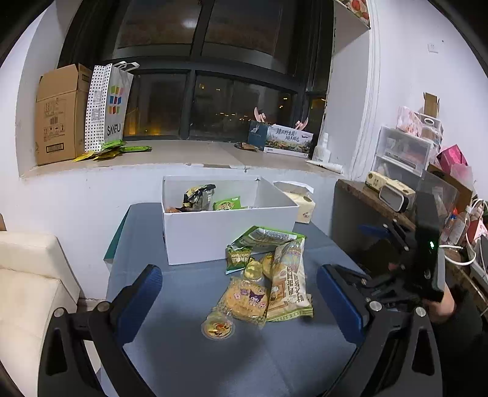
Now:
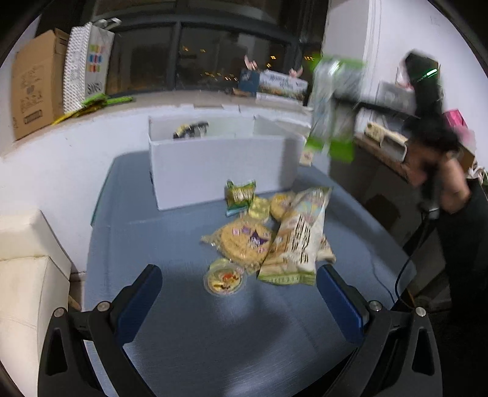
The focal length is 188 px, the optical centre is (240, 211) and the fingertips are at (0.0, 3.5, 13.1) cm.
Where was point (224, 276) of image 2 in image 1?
[217, 326]
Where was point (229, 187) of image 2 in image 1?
[229, 251]
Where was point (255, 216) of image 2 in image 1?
[250, 277]
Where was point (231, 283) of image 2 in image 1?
[223, 331]
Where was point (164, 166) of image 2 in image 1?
[175, 231]
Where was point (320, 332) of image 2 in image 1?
[292, 373]
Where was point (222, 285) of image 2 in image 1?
[216, 331]
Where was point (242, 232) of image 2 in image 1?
[242, 295]
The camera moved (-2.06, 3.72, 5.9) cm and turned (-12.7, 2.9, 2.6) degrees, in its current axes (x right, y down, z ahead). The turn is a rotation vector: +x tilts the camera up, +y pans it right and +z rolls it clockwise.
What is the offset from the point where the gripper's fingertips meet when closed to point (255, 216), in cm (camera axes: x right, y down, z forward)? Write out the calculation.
In image 1: (250, 277)
Lens distortion: too large to triangulate
Estimated depth: about 30.7 cm
Right of the camera = (x - centre x) * depth / focal length = (255 - 240) * 30.7 / 188 = 2.4 cm
Down from the camera = (y - centre y) * depth / focal length = (216 - 211) * 30.7 / 188 = 0.8 cm
Offset = (right, down, depth) - fingertips = (2.4, 0.8, 30.7) - (0.0, 3.5, 13.1) = (2.4, -2.7, 17.6) cm
Between the fingers? no
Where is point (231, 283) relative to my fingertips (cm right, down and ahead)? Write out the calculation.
In image 1: (223, 331)
Lens distortion: too large to triangulate
Estimated depth: about 19.9 cm
Right of the camera: about -1.0 cm
Down from the camera: about 8.1 cm
Offset = (right, down, depth) - fingertips = (-1.0, 8.1, 19.9) - (0.0, 3.5, 13.1) = (-1.0, 4.6, 6.8) cm
Between the fingers? no
